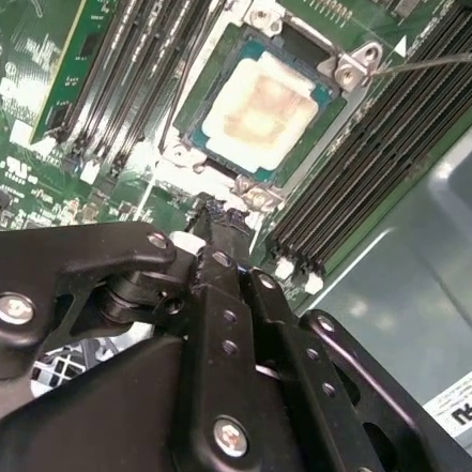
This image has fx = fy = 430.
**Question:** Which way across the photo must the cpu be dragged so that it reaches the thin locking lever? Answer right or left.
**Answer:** right

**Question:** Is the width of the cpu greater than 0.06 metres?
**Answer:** no

